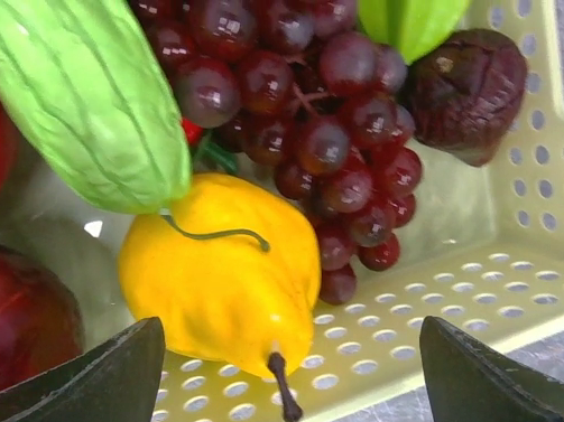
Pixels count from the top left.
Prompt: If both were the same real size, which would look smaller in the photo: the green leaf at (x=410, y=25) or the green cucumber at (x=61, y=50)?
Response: The green leaf.

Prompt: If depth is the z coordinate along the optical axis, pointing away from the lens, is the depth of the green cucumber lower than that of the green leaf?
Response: Yes.

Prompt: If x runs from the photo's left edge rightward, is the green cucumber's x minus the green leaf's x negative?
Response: Yes.

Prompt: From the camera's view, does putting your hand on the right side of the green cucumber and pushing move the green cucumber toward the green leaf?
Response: No.

